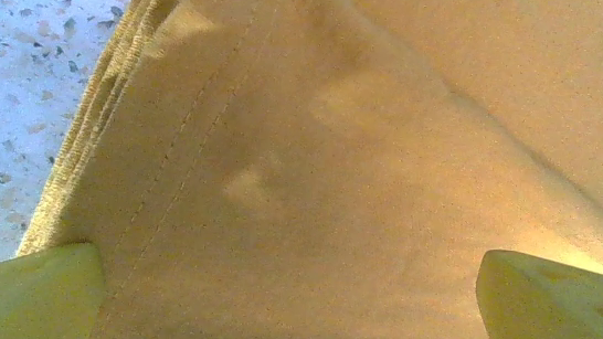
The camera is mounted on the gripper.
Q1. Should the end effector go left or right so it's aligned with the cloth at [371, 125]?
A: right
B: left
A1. A

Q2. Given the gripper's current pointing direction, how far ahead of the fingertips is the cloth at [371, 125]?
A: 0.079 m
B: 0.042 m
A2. B

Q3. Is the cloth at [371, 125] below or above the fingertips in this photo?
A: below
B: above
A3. B

